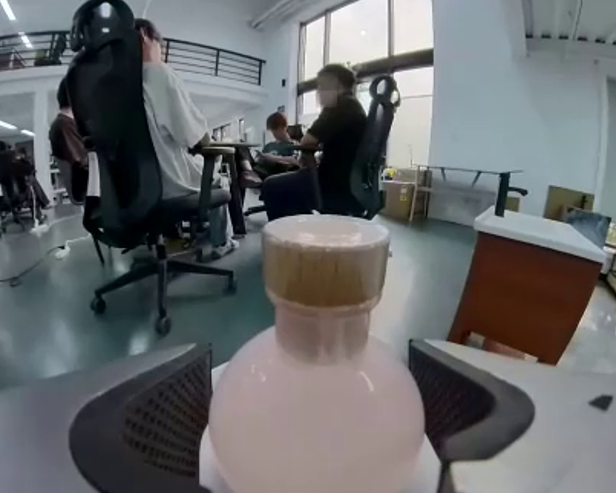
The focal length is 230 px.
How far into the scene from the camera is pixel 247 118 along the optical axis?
6.277 m

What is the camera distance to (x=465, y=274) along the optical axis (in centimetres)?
139.0

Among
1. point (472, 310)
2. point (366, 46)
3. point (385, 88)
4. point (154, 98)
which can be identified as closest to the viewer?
point (154, 98)

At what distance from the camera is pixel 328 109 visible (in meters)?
1.203

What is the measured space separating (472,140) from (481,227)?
9.715ft

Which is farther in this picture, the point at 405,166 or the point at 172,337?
the point at 405,166

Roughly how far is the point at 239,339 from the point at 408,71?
15.284 ft

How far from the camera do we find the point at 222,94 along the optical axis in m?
4.973

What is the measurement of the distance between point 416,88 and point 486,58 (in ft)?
4.315

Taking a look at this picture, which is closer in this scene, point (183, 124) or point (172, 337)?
point (183, 124)

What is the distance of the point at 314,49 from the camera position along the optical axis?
4478mm

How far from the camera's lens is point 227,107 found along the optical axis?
19.187 feet

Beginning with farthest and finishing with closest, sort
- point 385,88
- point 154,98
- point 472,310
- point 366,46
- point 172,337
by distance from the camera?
point 366,46 > point 385,88 > point 172,337 > point 472,310 > point 154,98

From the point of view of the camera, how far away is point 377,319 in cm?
100.8

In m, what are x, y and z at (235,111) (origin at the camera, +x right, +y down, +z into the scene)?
(-2.223, -4.062, 6.141)

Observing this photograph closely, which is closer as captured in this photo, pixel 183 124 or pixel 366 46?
pixel 183 124

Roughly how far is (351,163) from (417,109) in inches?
127.18

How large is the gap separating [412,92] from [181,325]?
452.2 centimetres

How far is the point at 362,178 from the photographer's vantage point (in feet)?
4.134

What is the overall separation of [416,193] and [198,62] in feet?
18.813

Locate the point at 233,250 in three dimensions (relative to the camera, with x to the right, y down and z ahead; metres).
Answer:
(-0.543, 0.031, 1.648)

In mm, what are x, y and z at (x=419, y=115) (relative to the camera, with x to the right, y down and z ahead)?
(1901, -2236, 3355)

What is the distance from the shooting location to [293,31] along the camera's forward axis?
14.503 ft
